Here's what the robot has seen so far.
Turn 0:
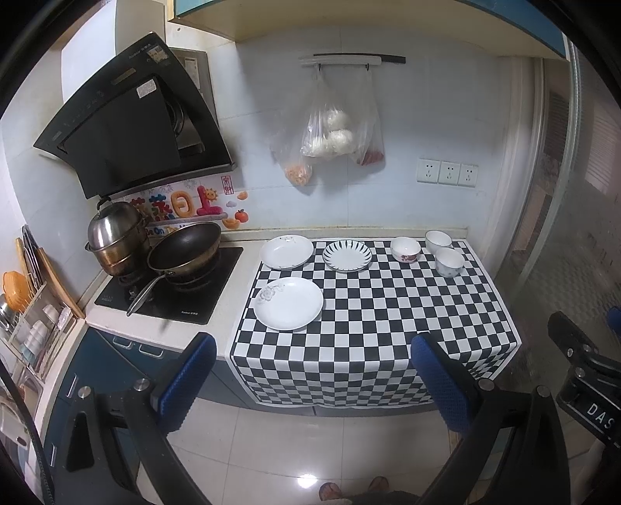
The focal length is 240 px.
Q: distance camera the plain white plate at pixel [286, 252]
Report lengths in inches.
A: 37.8
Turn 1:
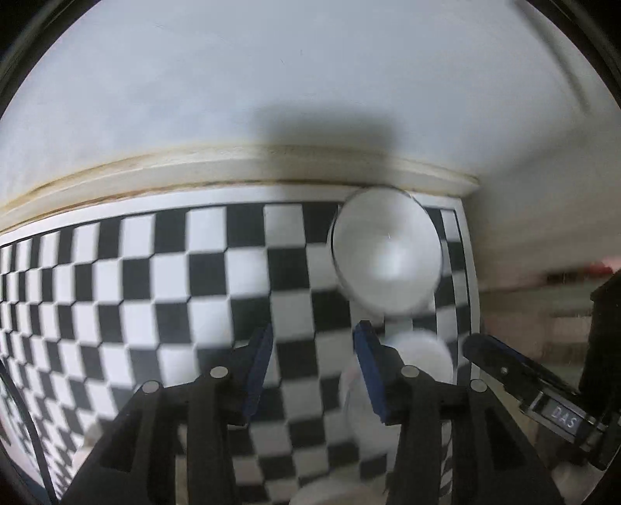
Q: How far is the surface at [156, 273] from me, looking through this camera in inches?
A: 7.6
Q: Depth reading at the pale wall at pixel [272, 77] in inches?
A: 4.4
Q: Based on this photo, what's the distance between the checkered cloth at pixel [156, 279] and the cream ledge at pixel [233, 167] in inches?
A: 5.1
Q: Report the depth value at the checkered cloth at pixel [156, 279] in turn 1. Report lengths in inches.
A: 7.6
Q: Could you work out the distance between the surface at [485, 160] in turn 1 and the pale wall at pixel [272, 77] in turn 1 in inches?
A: 10.1
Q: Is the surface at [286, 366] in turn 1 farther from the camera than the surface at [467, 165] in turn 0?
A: No.
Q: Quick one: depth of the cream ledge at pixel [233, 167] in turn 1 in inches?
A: 7.9
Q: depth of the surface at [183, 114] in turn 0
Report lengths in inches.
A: 23.0
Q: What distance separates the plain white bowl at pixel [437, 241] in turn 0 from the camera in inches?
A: 33.0
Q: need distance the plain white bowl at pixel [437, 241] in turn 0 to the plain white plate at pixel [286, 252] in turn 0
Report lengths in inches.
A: 24.1
